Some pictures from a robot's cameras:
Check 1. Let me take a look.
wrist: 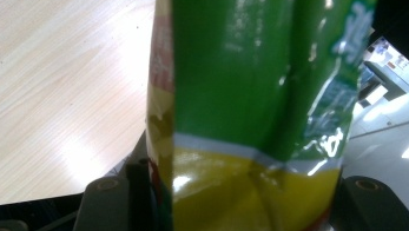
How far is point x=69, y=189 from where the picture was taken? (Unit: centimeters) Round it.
33 cm
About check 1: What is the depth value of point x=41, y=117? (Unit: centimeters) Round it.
21 cm
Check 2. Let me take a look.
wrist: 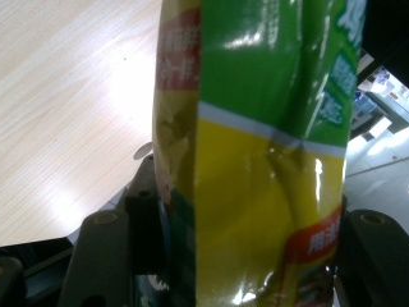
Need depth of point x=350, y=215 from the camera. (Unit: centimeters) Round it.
7 cm
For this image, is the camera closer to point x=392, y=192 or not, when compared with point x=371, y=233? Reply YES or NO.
NO
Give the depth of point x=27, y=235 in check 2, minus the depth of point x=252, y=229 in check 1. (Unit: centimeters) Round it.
24 cm
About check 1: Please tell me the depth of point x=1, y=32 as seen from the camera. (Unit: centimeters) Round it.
15 cm
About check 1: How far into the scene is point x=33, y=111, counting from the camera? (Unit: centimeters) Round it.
20 cm
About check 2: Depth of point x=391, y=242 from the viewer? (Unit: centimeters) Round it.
6 cm
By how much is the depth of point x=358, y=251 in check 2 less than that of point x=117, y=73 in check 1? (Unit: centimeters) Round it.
18 cm
